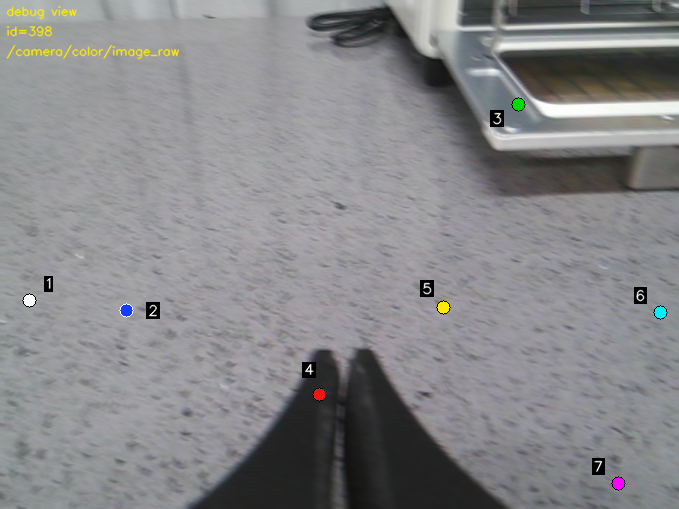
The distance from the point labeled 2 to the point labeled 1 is 4.0 cm.
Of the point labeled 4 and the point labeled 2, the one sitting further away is the point labeled 2.
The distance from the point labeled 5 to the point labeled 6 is 7.7 cm.
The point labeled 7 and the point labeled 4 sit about 10.0 cm from each other.
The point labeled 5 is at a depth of 20.1 cm.
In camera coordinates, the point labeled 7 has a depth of 14.5 cm.
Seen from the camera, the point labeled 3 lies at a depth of 27.1 cm.
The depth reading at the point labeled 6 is 19.7 cm.
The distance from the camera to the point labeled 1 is 21.0 cm.
